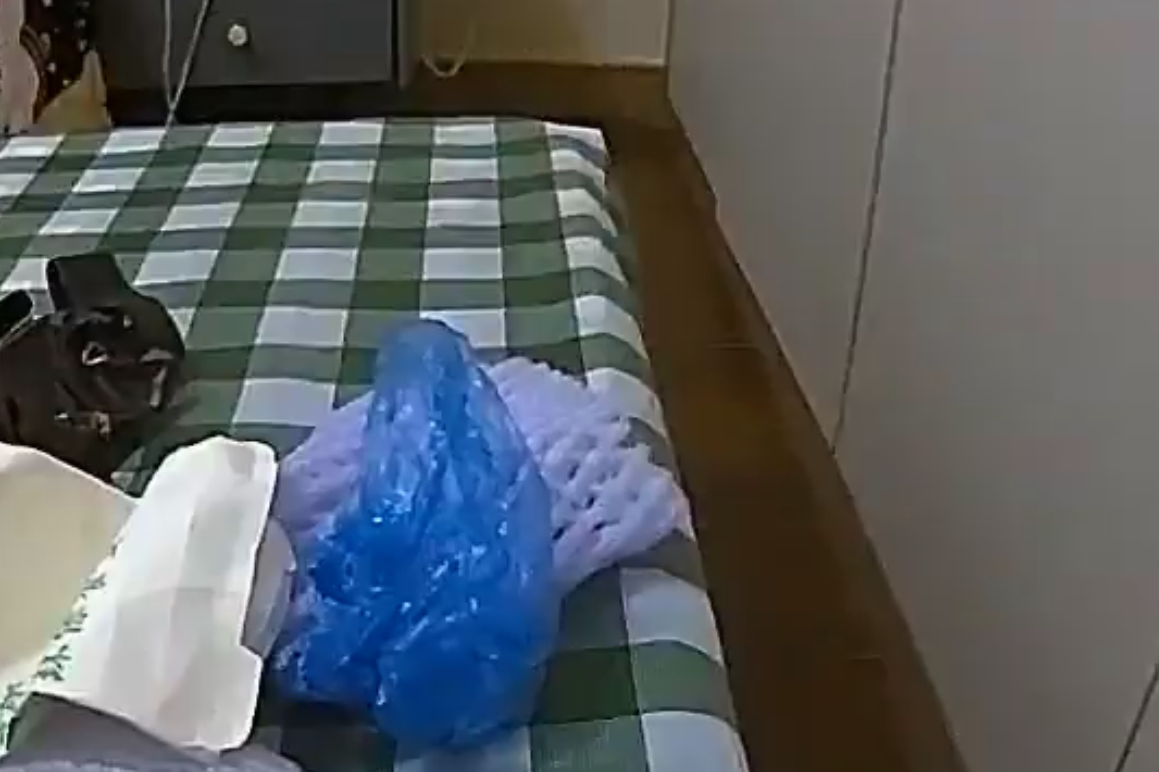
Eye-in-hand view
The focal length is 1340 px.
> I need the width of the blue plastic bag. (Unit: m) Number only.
0.052
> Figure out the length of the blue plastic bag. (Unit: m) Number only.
0.082
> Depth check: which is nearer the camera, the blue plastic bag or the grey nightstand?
blue plastic bag
